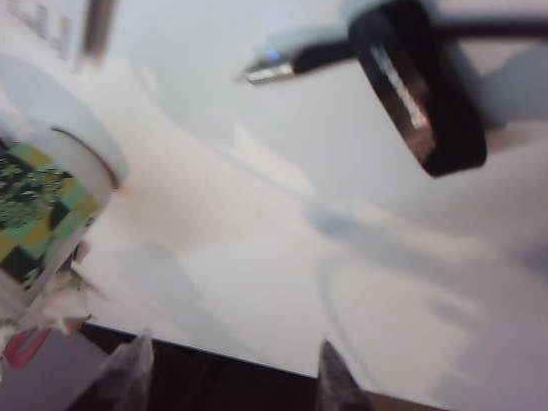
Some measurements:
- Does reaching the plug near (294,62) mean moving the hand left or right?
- Easy: right.
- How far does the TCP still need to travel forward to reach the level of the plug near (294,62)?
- Looks like 60 mm.
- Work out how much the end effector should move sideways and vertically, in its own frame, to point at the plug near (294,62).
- The gripper should go 13 mm to the right and 42 mm up.
